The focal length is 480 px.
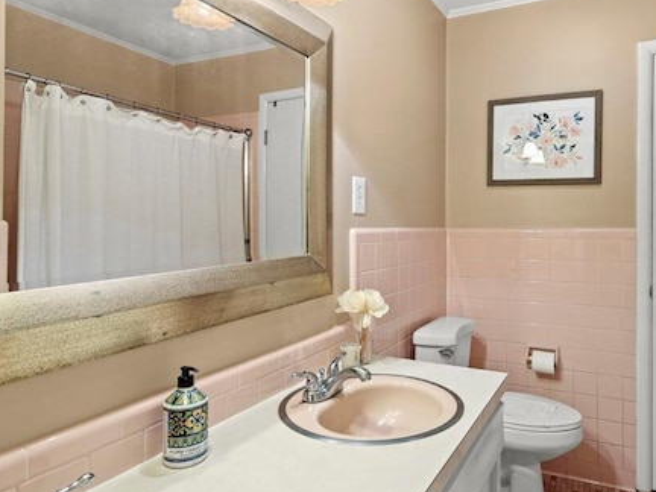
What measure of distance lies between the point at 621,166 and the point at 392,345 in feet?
4.47

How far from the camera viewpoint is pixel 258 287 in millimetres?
1252

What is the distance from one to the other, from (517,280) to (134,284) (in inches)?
76.7

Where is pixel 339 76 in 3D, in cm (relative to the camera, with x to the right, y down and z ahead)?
(4, -56, 158)

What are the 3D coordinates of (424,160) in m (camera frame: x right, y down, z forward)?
(0.47, -0.41, 2.28)

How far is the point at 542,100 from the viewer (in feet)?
7.49

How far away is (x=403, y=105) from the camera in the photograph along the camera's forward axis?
6.70 ft

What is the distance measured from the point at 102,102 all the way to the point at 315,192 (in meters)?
0.66

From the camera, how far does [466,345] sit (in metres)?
2.22

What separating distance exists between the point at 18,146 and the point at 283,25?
0.75m

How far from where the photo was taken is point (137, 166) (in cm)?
98

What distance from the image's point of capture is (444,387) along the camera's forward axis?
1.32 metres

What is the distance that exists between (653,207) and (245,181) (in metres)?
1.87

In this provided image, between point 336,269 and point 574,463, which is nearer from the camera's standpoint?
point 336,269

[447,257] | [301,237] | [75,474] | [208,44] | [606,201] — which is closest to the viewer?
[75,474]

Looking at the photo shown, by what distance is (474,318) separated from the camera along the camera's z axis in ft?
8.17

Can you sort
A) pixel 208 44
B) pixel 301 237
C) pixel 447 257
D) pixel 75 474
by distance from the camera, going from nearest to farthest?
1. pixel 75 474
2. pixel 208 44
3. pixel 301 237
4. pixel 447 257

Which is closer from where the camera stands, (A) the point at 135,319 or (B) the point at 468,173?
(A) the point at 135,319

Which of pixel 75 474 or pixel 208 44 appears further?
pixel 208 44

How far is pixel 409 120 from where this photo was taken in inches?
82.9

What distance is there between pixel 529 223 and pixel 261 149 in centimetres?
161

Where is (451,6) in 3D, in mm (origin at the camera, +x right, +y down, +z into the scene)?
(657, -1267, 2460)

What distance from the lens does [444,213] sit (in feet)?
8.36
